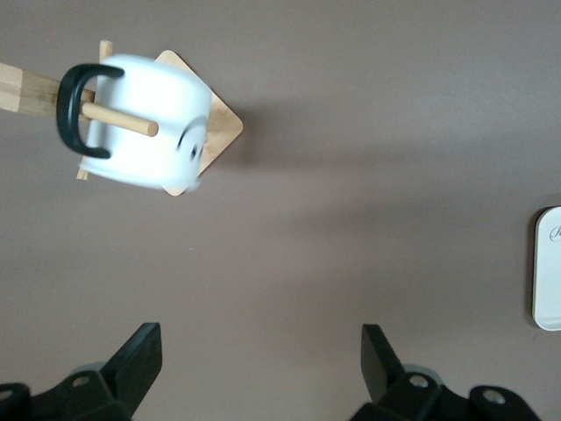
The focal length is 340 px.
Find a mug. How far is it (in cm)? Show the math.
Position in the image: (138, 87)
Endpoints: (57, 107), (205, 132)
Apparent size = √((205 - 57)² + (132 - 107)²) = 150 px
Actual size ≈ 10.2 cm
Depth = focal length · actual size / apparent size = 340 · 10.2 / 150 = 23.1 cm
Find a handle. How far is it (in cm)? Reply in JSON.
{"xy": [73, 83], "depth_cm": 21.3}
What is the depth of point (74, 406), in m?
0.092
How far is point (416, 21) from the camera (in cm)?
50.2
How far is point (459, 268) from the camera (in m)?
0.575
